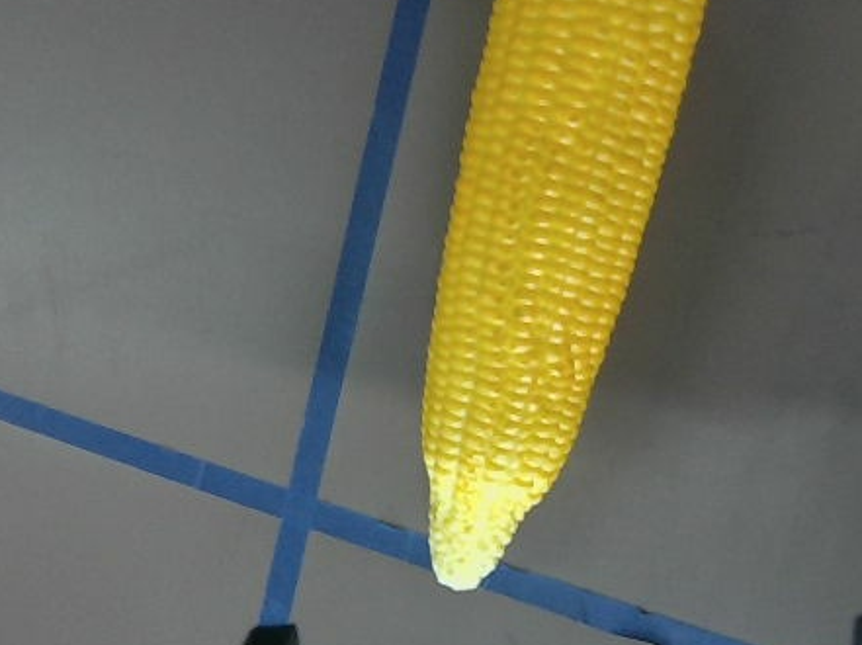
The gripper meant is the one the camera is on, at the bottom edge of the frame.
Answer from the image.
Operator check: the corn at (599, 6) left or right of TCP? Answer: From what I can see, right.
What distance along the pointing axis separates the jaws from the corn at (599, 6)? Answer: About 6 centimetres.
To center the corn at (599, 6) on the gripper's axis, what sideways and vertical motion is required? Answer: Move 1 centimetre right and 12 centimetres up.
